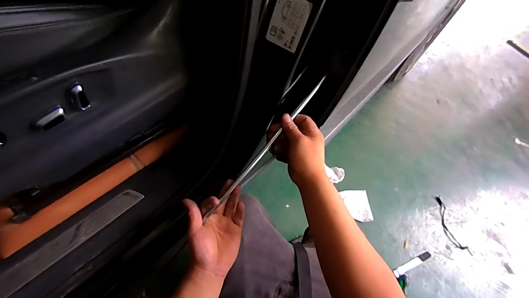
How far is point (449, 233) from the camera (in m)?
1.060
